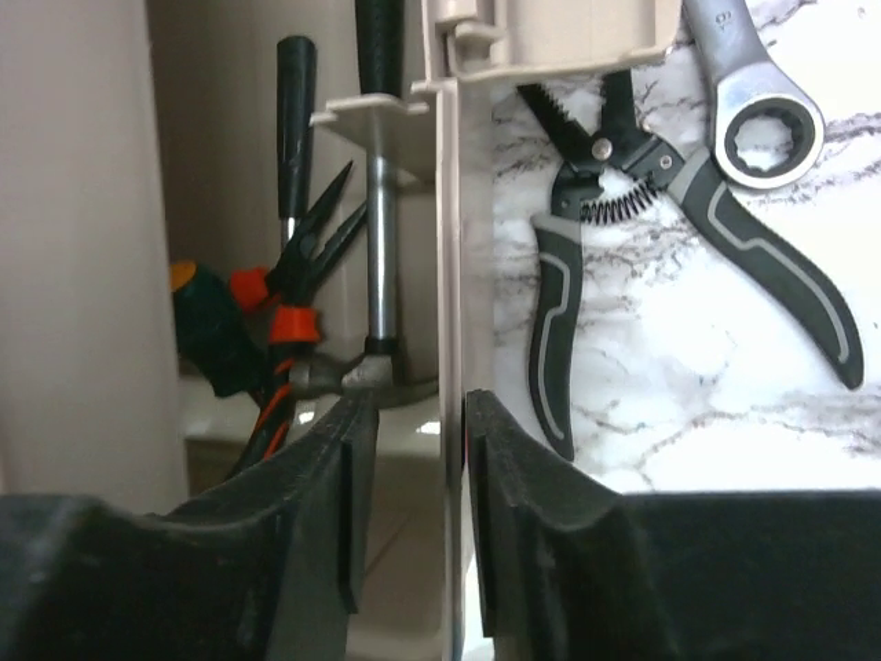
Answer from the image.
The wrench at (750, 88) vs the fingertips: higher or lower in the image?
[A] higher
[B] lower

[A] higher

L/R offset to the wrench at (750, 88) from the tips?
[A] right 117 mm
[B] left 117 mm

[A] right 117 mm

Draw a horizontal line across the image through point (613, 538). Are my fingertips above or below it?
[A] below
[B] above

[B] above

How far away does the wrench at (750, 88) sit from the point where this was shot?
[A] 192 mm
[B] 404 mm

[A] 192 mm

